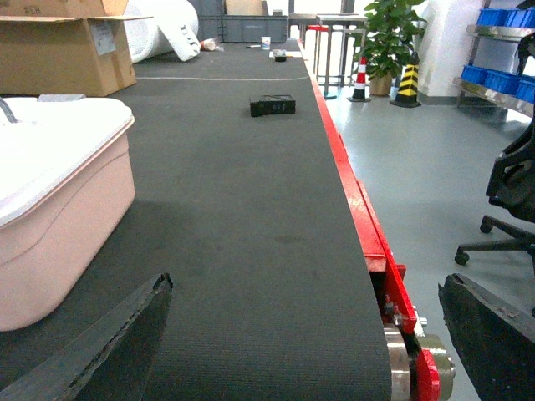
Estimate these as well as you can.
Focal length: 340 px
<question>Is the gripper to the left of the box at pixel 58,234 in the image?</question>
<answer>No</answer>
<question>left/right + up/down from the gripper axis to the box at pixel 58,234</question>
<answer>It's 22.9 centimeters to the left and 12.2 centimeters down.</answer>
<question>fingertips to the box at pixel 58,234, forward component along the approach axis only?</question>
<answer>About 19.8 centimeters along the axis.</answer>
